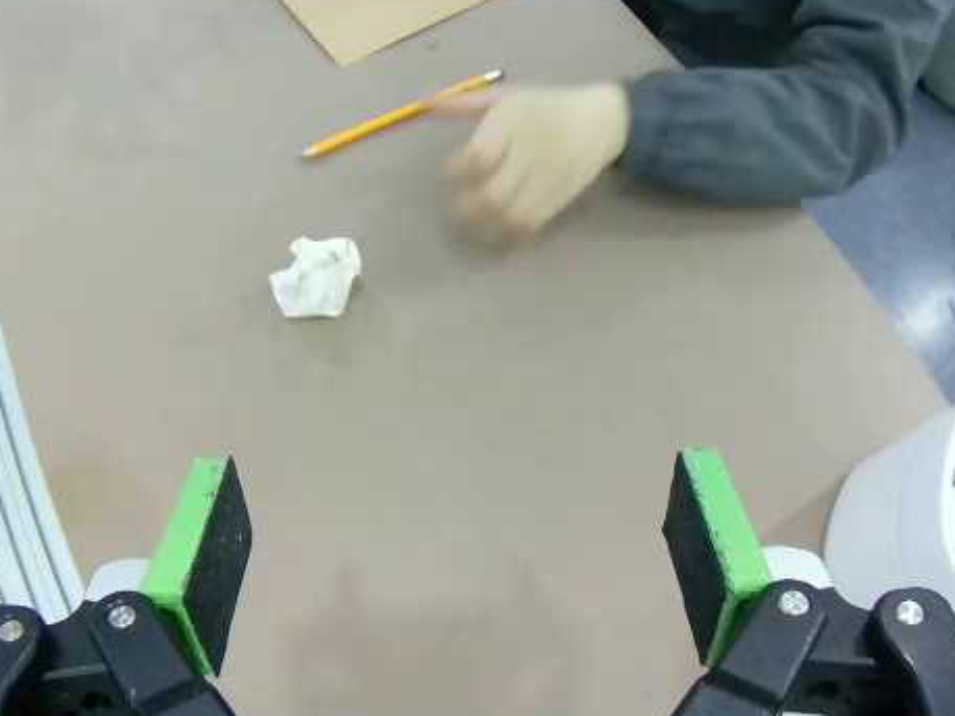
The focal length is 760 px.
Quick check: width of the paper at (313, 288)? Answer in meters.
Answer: 0.06 meters
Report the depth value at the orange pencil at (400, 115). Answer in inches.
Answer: 23 inches
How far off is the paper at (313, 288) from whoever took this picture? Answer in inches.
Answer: 20 inches
